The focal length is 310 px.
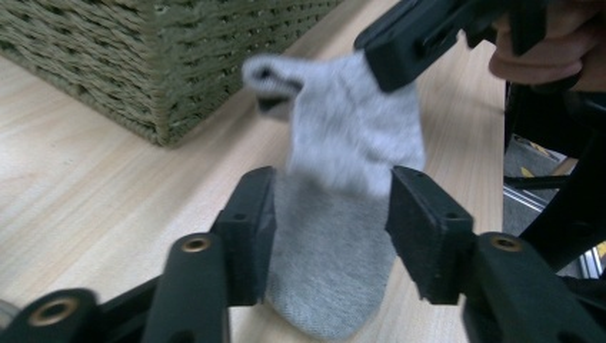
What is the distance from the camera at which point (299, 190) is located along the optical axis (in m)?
0.169

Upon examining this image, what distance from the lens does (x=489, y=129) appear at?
10.60 inches

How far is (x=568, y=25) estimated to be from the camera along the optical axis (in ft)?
0.468

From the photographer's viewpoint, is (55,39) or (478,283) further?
(55,39)

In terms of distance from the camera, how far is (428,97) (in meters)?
0.275

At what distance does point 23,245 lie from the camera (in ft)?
0.416

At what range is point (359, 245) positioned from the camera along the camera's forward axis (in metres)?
0.159

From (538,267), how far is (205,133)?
16.9 cm

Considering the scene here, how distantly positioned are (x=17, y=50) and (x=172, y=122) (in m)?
0.099

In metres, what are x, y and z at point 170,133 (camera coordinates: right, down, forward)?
(-0.071, -0.020, 0.167)

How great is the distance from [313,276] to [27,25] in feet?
0.609

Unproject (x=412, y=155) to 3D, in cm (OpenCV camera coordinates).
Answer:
(4.6, -0.7, 13.0)

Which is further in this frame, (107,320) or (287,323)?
(287,323)

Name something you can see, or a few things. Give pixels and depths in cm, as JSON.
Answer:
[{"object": "hanging sock", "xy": [358, 129], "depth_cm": 12.5}, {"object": "flat sock", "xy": [325, 285], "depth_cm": 14.2}]

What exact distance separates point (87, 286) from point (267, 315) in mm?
74

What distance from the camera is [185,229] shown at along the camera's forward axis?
5.82 inches

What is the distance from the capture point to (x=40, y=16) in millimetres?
143

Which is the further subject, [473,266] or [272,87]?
[272,87]
